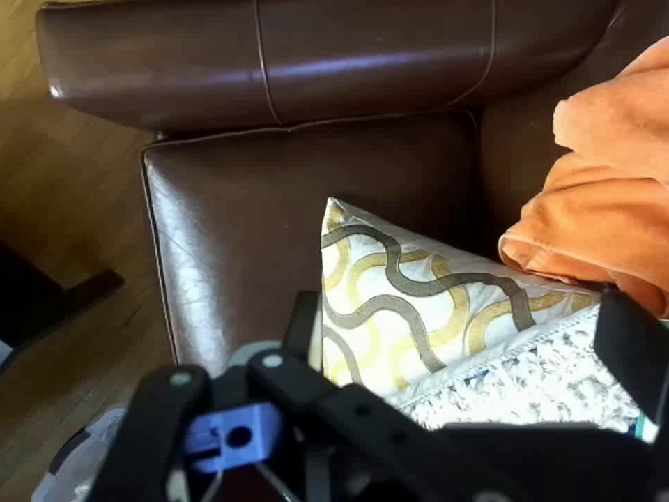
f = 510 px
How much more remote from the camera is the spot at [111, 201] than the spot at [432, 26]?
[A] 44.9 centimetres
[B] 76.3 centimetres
B
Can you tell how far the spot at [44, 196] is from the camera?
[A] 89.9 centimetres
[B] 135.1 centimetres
B
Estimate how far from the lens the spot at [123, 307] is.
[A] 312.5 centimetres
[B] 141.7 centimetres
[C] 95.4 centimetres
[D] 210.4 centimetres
B
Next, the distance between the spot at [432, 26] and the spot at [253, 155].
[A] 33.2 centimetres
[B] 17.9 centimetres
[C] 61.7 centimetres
A
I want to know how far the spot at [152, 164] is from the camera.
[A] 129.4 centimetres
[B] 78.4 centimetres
B
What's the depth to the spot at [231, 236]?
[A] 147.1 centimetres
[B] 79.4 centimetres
B
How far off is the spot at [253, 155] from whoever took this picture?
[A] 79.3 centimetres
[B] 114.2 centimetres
A
